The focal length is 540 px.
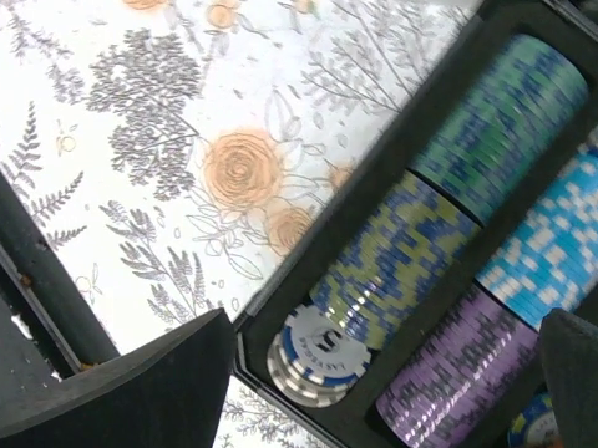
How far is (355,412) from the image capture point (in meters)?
0.22

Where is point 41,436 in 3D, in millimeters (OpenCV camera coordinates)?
(-33, 28, 74)

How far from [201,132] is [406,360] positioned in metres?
0.16

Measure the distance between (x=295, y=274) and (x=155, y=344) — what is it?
11.2 centimetres

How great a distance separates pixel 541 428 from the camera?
0.686ft

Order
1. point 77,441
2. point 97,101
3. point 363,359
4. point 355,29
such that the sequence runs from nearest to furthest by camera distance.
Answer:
point 77,441, point 363,359, point 355,29, point 97,101

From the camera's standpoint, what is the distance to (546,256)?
0.20 meters

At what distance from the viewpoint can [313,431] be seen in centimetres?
23.2

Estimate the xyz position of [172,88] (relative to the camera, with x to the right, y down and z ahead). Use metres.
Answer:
(-0.062, -0.068, 0.291)

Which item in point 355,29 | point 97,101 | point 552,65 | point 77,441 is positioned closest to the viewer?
point 77,441

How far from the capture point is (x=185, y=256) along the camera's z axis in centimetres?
29.4

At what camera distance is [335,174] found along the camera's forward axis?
0.912 ft

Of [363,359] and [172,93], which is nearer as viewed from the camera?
[363,359]

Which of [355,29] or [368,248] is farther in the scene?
[355,29]

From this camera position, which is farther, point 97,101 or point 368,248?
point 97,101

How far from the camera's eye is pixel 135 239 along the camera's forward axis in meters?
0.30

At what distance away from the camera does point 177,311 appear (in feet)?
0.97

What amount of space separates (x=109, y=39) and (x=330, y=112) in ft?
0.39

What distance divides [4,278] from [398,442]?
0.23 metres

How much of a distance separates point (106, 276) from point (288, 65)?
14.6cm

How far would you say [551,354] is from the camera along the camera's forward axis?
129 mm

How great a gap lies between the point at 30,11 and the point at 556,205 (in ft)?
0.90

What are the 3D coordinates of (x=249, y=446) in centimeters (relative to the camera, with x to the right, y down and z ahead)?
(-2.6, 12.1, 29.3)
